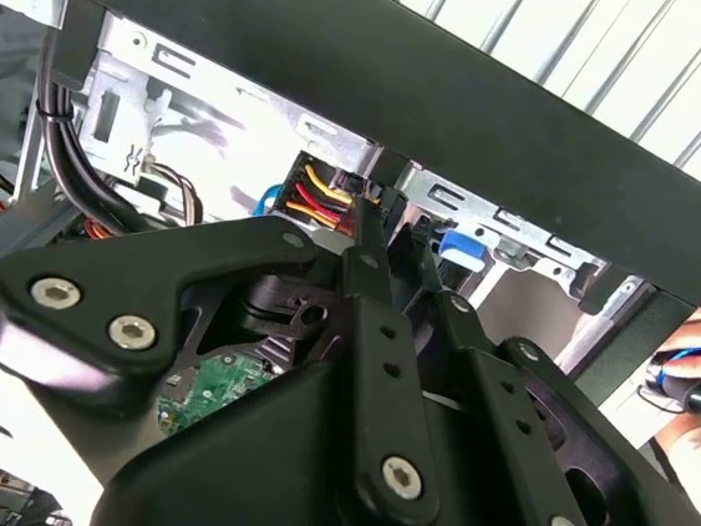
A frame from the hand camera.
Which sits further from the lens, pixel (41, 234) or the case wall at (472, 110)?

pixel (41, 234)

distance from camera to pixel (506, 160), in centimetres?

15.0 cm

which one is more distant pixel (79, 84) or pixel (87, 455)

pixel (79, 84)

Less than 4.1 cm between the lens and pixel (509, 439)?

nope

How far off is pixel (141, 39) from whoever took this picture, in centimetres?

13.4 cm

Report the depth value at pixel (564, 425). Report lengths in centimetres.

10.7 cm

